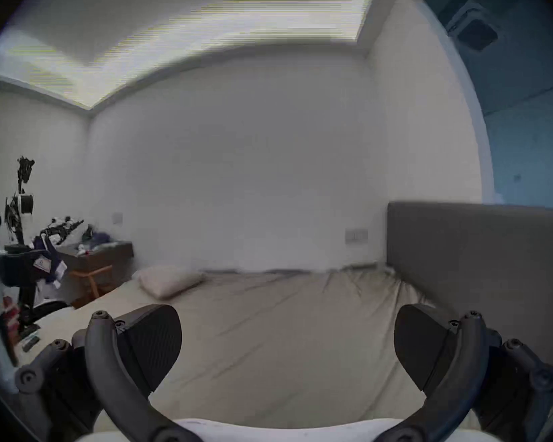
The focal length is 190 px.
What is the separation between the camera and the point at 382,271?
3.851 ft

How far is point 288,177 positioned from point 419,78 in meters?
1.090

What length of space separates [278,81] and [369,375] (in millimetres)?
1797

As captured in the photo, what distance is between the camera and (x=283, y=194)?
1.338 m

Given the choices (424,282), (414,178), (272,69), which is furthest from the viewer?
(272,69)

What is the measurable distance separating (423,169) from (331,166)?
2.075ft

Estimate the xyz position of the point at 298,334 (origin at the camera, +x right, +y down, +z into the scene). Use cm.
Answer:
(8.3, 45.3, 67.6)

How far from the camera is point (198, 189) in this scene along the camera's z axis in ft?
4.577

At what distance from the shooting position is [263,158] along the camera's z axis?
1.323m

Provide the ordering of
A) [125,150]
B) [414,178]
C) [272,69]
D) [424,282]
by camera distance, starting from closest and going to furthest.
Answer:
[424,282] → [414,178] → [272,69] → [125,150]

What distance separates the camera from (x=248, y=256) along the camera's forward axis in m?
1.416

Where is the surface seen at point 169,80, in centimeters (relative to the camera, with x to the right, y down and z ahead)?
(-104.7, -132.8, 131.2)

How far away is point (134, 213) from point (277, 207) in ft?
4.458

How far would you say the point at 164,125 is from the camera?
136.8cm

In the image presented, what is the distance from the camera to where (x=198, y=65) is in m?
1.241

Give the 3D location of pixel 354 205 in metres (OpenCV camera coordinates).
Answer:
(0.562, -0.114, 1.294)

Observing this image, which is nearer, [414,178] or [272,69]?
[414,178]

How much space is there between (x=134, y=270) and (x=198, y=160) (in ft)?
4.247

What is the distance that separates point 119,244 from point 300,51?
2.341 m

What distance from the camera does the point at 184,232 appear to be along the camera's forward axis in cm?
144.7

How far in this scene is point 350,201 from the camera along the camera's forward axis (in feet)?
4.247

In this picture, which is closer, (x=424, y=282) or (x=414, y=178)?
(x=424, y=282)
